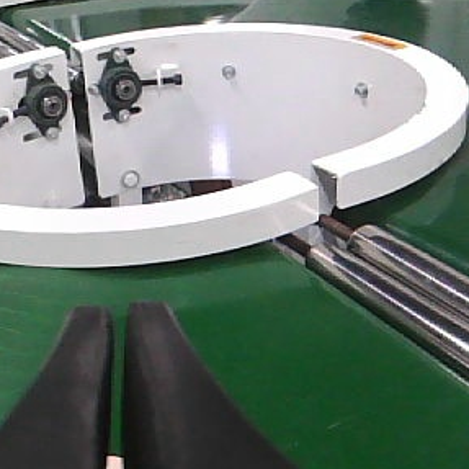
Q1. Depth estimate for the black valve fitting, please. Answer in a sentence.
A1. I'd estimate 1.114 m.

